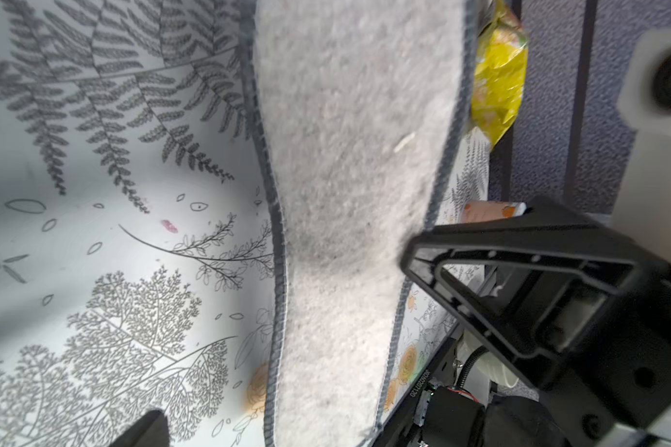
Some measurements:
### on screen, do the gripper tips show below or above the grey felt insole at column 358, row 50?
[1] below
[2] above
1

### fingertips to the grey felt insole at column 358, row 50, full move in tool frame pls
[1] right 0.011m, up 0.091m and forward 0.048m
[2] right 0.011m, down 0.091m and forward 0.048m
1

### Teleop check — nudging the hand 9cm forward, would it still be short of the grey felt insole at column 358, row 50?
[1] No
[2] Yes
1

